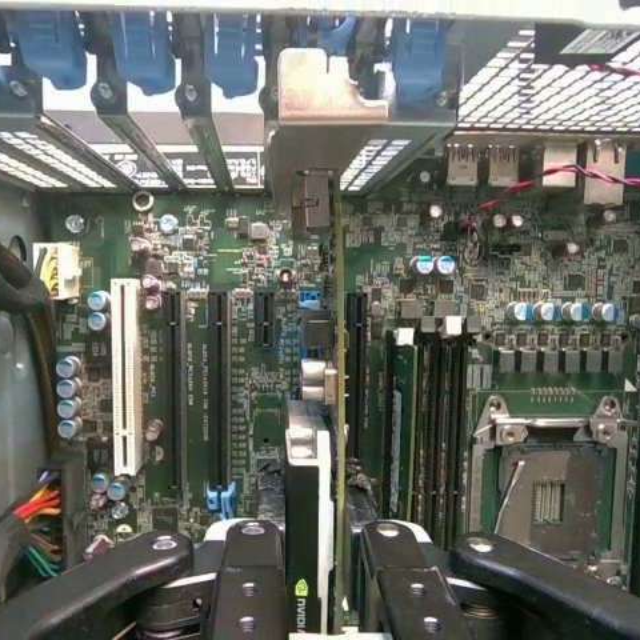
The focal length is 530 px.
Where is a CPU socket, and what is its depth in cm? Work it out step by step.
Position in the image: (546, 487)
Opposite edges: (468, 486), (624, 488)
Span in the image = √((624 - 468)² + (488 - 486)²) = 156 px
True span ≈ 7.7 cm
Distance from the camera = focal length · true span / span in the image = 530 · 7.7 / 156 = 26.2 cm
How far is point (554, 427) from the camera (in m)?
0.246
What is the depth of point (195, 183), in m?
0.239
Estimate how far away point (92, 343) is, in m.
0.236
